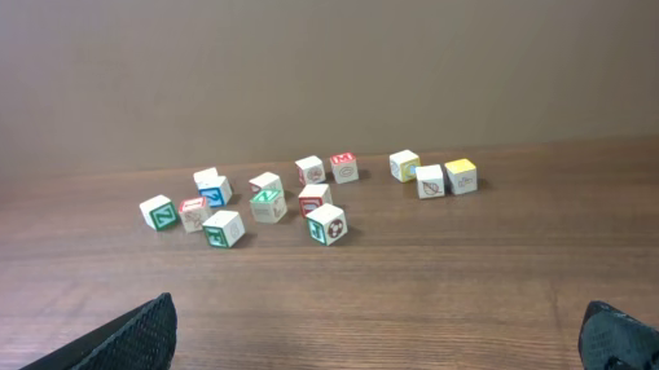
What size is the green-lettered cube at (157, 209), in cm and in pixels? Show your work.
Physical span ≈ 3.9 cm
Edge pixels: (153, 199), (165, 227)
Apparent span = √((165 - 153)² + (227 - 199)²) = 30 px
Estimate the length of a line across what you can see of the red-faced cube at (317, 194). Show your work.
Physical span ≈ 3.8 cm
Edge pixels: (300, 205), (328, 188)
Apparent span = √((328 - 300)² + (205 - 188)²) = 33 px
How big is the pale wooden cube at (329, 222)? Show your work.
Physical span ≈ 4.4 cm
Edge pixels: (311, 235), (343, 212)
Apparent span = √((343 - 311)² + (235 - 212)²) = 39 px
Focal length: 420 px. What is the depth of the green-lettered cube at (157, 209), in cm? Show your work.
Distance = focal length · physical span / apparent span = 420 · 3.9 / 30 = 54.6 cm
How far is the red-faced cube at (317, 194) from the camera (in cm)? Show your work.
Distance = focal length · physical span / apparent span = 420 · 3.8 / 33 = 48.4 cm
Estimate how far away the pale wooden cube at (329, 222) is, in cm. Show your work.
Distance = focal length · physical span / apparent span = 420 · 4.4 / 39 = 47.4 cm
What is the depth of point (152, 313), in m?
0.09
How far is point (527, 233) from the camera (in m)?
0.42
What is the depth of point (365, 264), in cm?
41.0
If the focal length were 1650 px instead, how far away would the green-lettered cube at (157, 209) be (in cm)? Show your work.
Distance = focal length · physical span / apparent span = 1650 · 3.9 / 30 = 214.5 cm
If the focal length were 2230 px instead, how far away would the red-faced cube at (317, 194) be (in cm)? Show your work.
Distance = focal length · physical span / apparent span = 2230 · 3.8 / 33 = 256.8 cm
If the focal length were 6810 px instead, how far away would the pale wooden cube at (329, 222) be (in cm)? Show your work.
Distance = focal length · physical span / apparent span = 6810 · 4.4 / 39 = 768.3 cm
